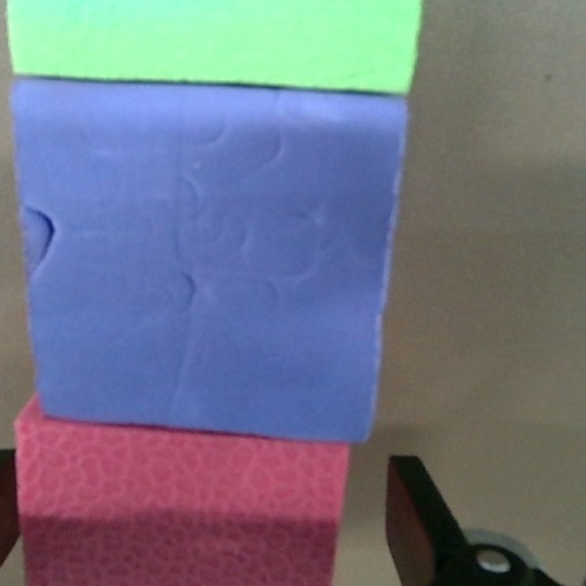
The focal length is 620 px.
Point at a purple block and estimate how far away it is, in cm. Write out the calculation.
Position in the image: (209, 223)
Endpoints: (25, 249), (387, 270)
Apparent size = √((387 − 25)² + (270 − 249)²) = 363 px
Actual size ≈ 6.0 cm
Distance = focal length × actual size ÷ apparent size = 620 × 6.0 ÷ 363 = 10.2 cm
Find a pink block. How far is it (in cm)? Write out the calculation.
Position in the image: (154, 529)
Endpoints: (20, 513), (339, 513)
Apparent size = 339 − 20 = 319 px
Actual size ≈ 6.2 cm
Distance = focal length × actual size ÷ apparent size = 620 × 6.2 ÷ 319 = 12.1 cm
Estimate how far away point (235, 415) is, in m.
0.111
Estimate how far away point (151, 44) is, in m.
0.092
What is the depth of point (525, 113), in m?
0.143
